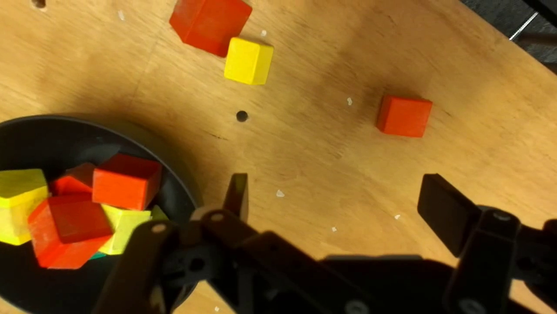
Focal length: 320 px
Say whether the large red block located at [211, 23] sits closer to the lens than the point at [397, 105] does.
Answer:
Yes.
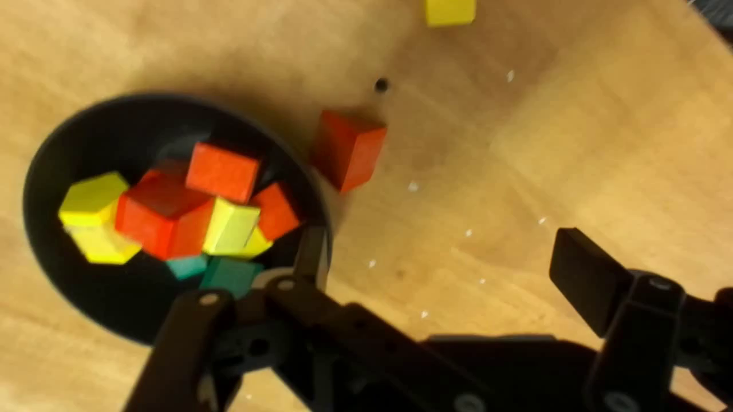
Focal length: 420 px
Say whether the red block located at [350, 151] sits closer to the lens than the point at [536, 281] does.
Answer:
Yes.
